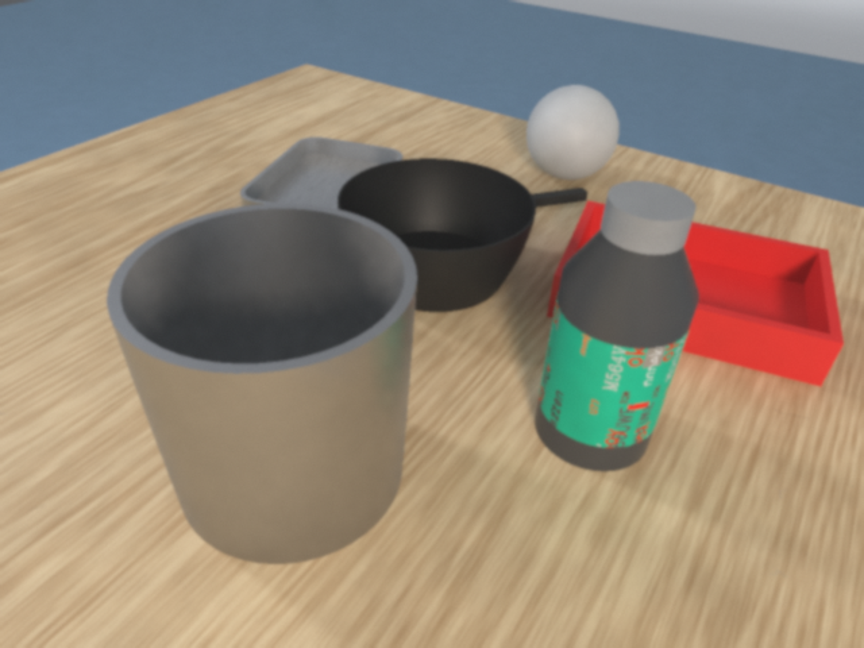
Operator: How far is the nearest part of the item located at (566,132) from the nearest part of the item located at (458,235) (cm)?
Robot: 8 cm
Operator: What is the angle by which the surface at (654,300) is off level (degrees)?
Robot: 61°
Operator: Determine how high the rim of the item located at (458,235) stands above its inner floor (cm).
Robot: 4 cm
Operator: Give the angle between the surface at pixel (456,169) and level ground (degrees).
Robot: 83°
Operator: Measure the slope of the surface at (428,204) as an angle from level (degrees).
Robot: 72°
